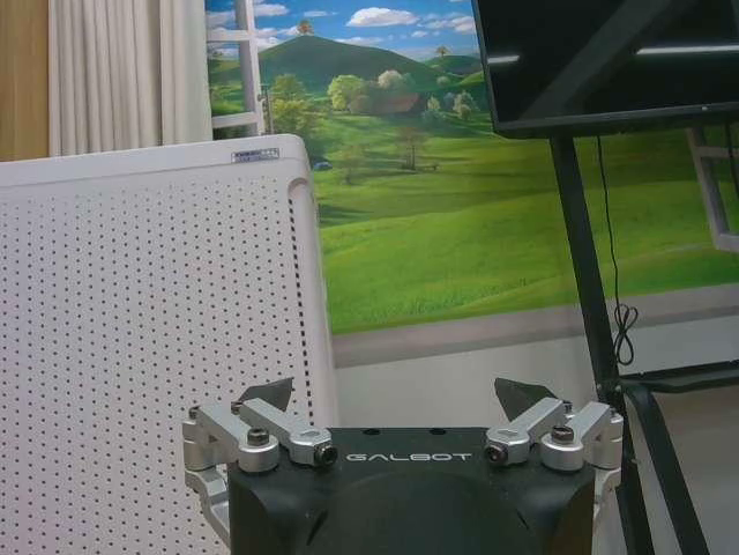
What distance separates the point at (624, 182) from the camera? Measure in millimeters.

1233 mm

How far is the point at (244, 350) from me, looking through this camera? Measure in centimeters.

63.3 cm

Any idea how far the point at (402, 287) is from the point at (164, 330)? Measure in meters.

0.664 m

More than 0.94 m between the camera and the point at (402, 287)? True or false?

True

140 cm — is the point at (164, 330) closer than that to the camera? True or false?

True

